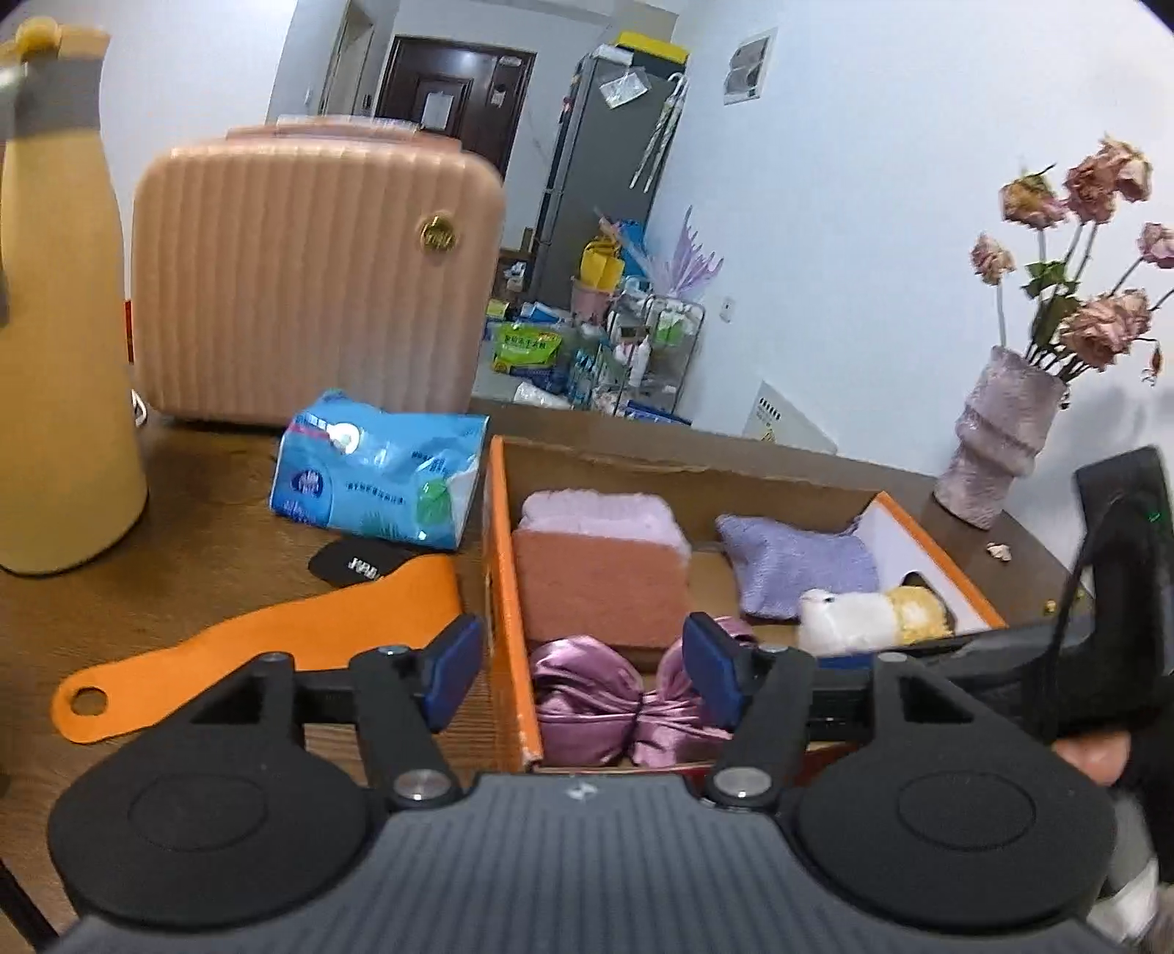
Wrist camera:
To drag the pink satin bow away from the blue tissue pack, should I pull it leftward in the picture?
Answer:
no
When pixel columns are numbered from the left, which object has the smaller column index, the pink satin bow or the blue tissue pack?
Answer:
the blue tissue pack
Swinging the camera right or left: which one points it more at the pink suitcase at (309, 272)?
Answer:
left
